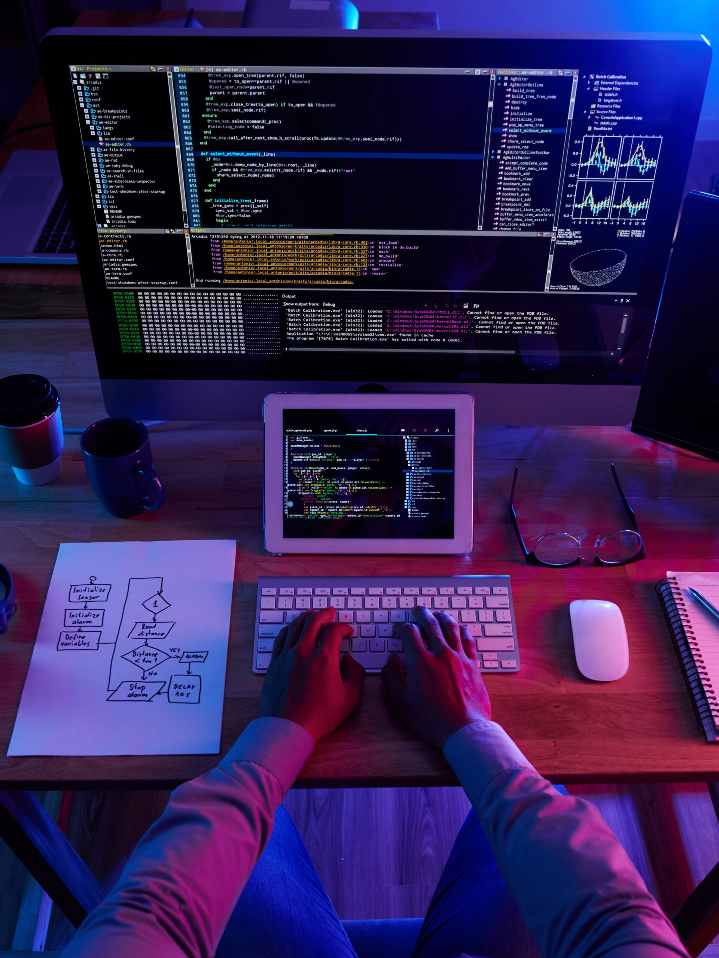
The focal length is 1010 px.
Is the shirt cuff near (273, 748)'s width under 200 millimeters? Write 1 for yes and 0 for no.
1
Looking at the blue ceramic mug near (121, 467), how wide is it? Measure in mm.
around 77 millimeters
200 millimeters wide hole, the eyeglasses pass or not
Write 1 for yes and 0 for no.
1
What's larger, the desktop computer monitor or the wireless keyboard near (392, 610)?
the desktop computer monitor
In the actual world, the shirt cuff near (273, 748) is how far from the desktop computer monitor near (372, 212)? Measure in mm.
around 560 millimeters
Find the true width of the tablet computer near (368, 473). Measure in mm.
around 235 millimeters
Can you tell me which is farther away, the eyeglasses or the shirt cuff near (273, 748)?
the eyeglasses
